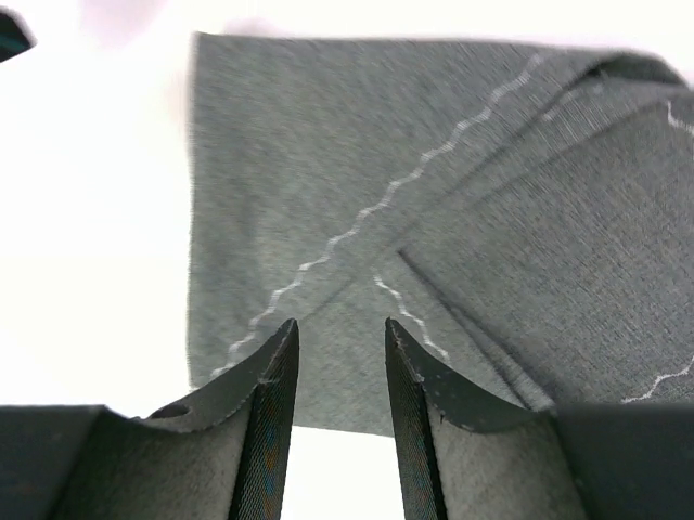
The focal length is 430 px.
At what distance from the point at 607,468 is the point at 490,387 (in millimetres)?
221

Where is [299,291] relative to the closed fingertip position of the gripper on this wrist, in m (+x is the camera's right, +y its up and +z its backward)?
(-0.025, 0.002, -0.104)

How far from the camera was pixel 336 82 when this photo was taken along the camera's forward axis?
0.234 meters

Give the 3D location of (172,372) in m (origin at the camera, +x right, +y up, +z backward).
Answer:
(-0.116, -0.075, -0.286)

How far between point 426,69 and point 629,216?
5.29 inches

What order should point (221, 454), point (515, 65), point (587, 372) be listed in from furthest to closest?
point (587, 372)
point (515, 65)
point (221, 454)

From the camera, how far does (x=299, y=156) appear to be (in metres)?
0.242

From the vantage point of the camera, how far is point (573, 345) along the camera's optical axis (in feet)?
0.799

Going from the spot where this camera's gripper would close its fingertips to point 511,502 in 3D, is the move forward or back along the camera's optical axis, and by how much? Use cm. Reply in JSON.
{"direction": "back", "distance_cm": 10.3}

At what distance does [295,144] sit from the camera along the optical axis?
24.1 cm

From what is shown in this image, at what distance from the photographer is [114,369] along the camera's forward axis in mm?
292

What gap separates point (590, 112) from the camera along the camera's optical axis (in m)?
0.218

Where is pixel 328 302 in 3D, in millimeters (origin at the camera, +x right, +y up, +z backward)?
(-10, -25, -254)

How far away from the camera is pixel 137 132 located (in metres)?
0.257

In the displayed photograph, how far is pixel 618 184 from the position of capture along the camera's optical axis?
223 millimetres

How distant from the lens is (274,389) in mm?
94

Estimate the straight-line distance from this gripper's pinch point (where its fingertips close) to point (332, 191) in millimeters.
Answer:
112

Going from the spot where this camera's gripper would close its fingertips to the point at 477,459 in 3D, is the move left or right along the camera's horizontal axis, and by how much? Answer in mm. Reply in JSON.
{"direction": "right", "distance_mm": 18}

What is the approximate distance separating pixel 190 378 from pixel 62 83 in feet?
0.645

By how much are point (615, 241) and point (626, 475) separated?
0.237 metres

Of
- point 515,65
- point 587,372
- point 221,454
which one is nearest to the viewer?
point 221,454

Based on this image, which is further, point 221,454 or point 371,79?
point 371,79

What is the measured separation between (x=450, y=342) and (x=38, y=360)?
285mm

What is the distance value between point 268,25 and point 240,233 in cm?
11.8

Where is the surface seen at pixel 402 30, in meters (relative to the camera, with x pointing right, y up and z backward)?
(0.031, 0.124, -0.226)

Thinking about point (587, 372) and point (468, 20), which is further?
point (587, 372)

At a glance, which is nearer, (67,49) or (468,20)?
(468,20)
